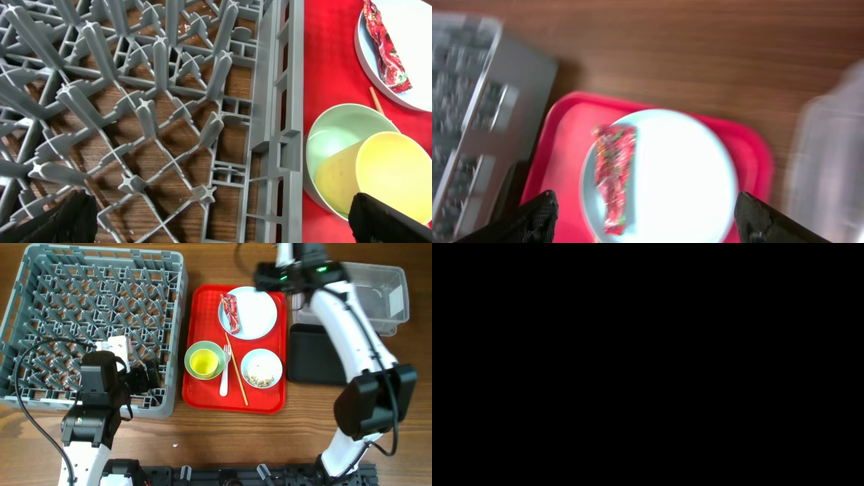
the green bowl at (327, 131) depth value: 12 in.
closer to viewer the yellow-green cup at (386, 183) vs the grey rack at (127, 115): The yellow-green cup.
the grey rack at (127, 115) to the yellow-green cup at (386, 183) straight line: 10 in.
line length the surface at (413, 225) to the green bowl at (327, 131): 10 in.
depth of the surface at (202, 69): 12 in.
